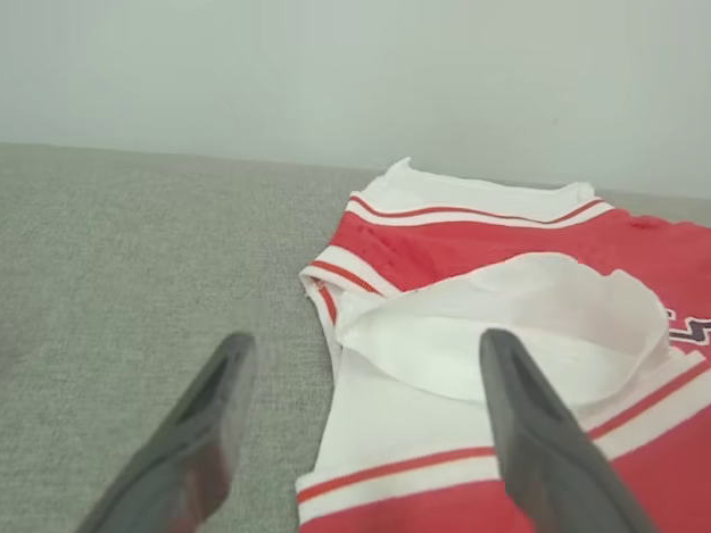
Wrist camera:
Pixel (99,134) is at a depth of 19.1 inches.
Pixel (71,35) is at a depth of 17.5 inches.
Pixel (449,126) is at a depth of 20.3 inches.
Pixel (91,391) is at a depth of 7.2 inches.
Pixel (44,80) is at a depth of 18.1 inches.
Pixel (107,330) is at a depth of 8.2 inches.
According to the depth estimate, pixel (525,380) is 3.7 inches from the camera.
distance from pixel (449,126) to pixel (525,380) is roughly 17.7 inches
